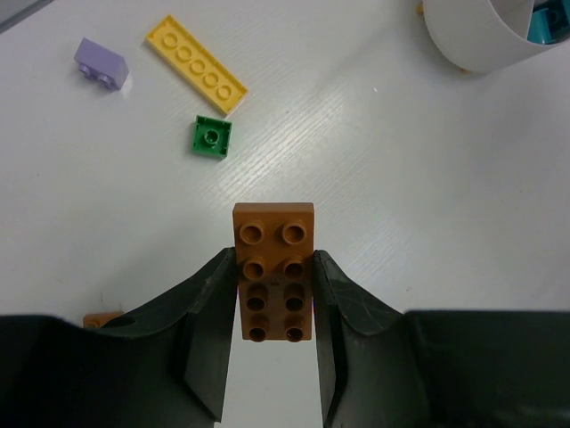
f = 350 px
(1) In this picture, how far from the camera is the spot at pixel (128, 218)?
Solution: 31.0 centimetres
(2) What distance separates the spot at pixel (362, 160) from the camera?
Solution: 37.5 centimetres
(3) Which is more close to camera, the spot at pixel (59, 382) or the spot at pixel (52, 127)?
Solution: The spot at pixel (59, 382)
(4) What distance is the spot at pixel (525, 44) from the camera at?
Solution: 31.9 centimetres
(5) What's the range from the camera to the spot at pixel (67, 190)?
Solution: 29.5 centimetres
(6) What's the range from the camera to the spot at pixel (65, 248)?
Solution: 29.6 centimetres
